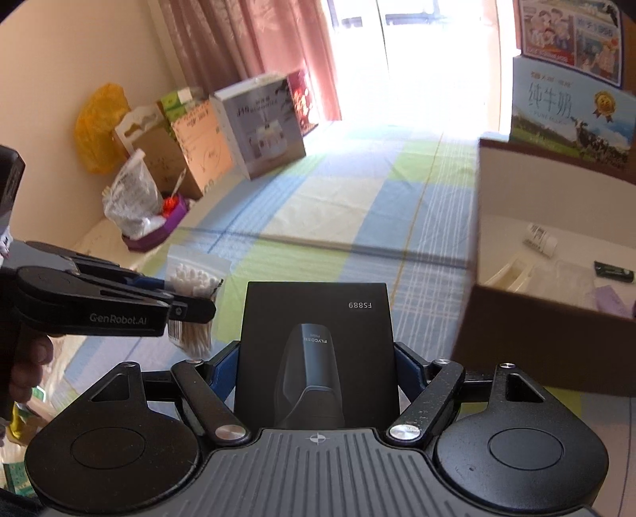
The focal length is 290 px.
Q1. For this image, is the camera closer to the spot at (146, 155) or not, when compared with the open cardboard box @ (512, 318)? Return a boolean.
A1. False

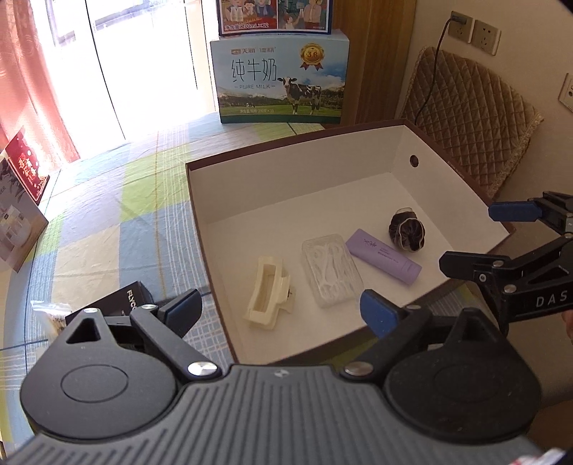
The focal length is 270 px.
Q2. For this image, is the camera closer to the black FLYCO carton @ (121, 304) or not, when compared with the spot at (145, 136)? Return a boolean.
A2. True

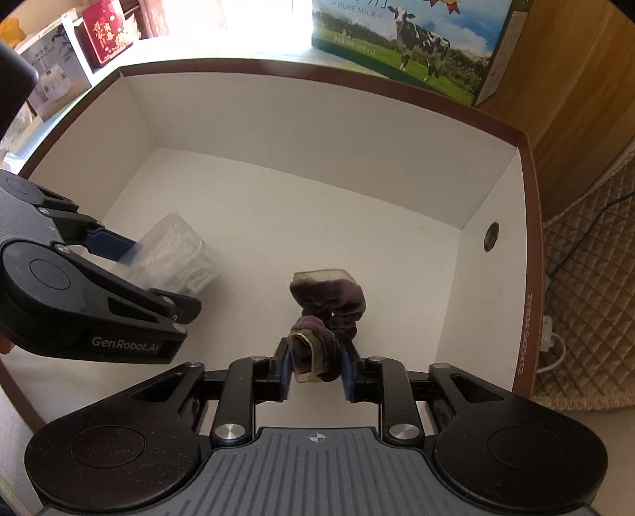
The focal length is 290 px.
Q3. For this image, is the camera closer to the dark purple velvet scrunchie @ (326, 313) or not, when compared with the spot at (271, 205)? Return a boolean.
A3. True

